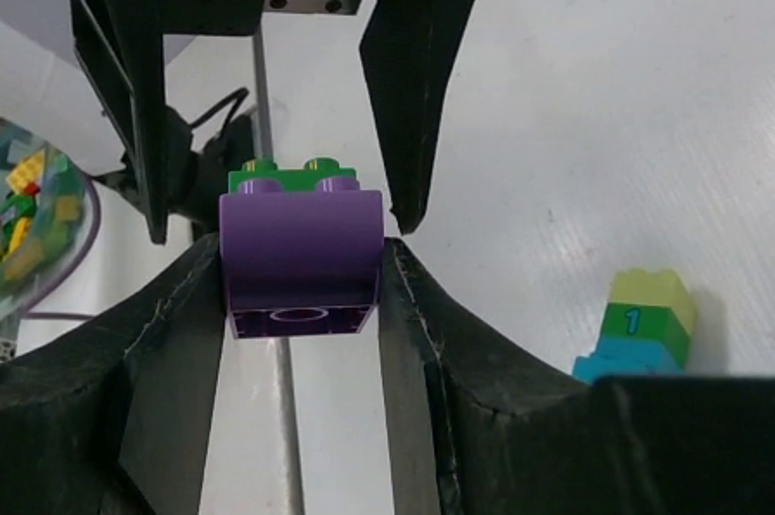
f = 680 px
- What's farther from the viewpoint: the pale yellow lego at (635,287) or the purple brick at (301,253)?
- the pale yellow lego
- How far away from the viewer does the green brick at (623,322) sit?
- 33.0 cm
- Width of the purple brick at (301,253) please.
- 3.1 cm
- How far would I have to move to get from the pale yellow lego at (635,287) to the purple brick at (301,253) in a straight line?
- 26.6 cm
